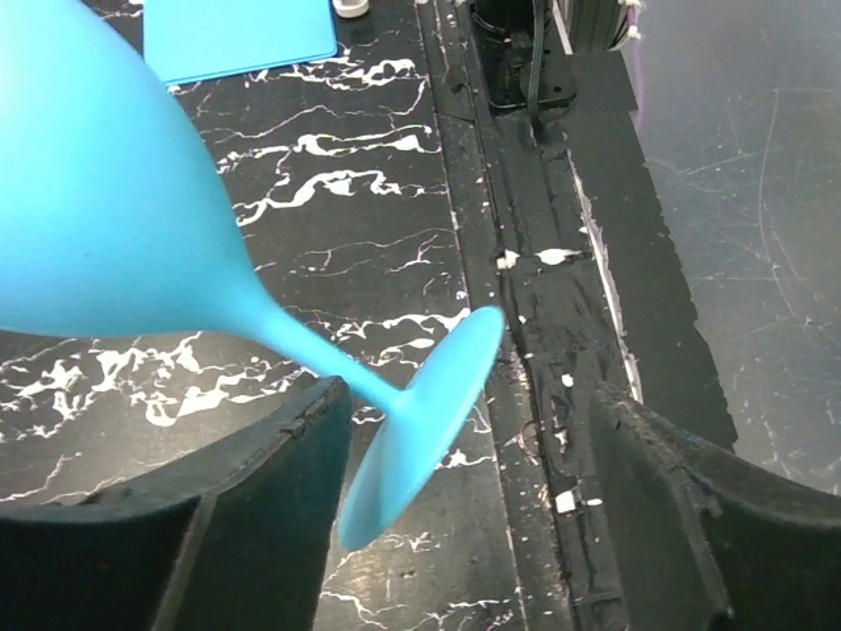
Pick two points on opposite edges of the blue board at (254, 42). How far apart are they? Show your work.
Real size ≈ 16.7 cm
Edges: (144, 42), (336, 42)
Size in the image = 336 − 144 = 192 px
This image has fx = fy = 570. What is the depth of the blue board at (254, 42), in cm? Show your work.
Distance = focal length × real size / size in the image = 570 × 16.7 / 192 = 49.6 cm
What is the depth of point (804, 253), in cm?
39.5
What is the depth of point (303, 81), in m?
0.464
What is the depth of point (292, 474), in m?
0.105
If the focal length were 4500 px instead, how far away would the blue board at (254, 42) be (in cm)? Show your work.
Distance = focal length × real size / size in the image = 4500 × 16.7 / 192 = 391.4 cm
